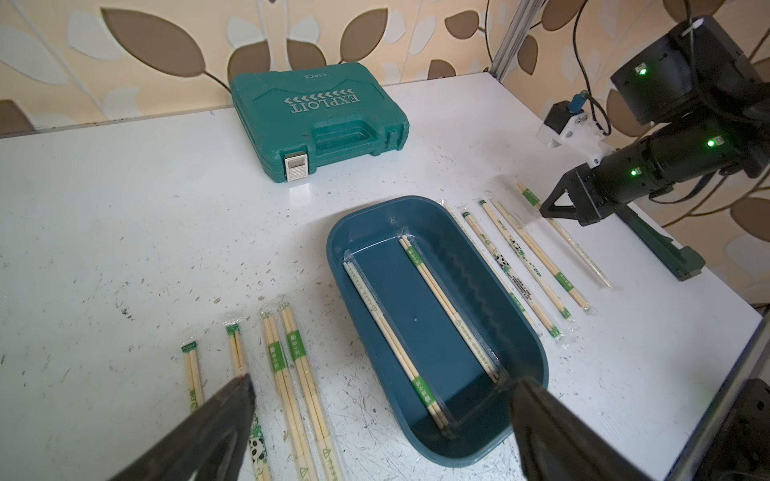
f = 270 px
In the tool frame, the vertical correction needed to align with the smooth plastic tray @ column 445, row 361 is 16.6 centimetres down.
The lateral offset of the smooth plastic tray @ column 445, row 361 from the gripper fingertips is 6.9 centimetres right.
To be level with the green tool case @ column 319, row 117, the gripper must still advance 37.8 centimetres.
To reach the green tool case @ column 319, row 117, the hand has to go left.
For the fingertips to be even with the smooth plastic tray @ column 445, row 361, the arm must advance 15.1 centimetres.
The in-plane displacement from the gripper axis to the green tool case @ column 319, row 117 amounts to 9.8 centimetres left and 5.8 centimetres up.
